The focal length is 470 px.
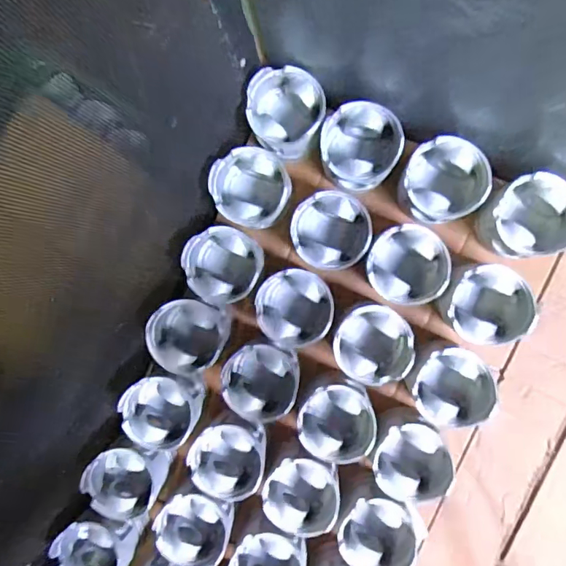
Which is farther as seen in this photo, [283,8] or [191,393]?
[191,393]

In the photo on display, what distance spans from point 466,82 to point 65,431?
60.5cm

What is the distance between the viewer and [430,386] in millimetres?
583

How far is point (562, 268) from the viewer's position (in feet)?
1.936

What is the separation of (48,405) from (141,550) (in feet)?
0.897

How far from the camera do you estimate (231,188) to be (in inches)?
23.75

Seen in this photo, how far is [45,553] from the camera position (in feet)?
1.881

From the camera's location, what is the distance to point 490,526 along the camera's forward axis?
609mm

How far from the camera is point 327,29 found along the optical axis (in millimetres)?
533

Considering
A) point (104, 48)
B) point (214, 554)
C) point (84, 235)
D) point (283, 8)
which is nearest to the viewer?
point (104, 48)

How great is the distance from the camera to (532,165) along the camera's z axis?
1.742ft

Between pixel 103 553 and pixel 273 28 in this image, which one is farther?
pixel 103 553

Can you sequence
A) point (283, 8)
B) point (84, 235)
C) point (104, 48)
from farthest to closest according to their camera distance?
point (283, 8) → point (84, 235) → point (104, 48)

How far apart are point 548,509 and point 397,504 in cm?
21.4

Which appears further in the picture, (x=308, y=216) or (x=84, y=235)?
(x=308, y=216)

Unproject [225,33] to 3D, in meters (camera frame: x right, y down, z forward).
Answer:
(-0.055, -0.238, 0.447)

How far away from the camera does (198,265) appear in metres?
0.605

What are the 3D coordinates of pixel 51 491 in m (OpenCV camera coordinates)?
(-0.273, 0.246, 0.553)

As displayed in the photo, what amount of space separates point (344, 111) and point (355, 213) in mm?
118

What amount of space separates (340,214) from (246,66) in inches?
7.84

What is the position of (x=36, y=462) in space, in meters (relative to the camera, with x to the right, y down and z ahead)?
(-0.267, 0.194, 0.508)

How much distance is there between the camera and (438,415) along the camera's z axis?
54.6cm

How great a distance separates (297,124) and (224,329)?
0.275 m
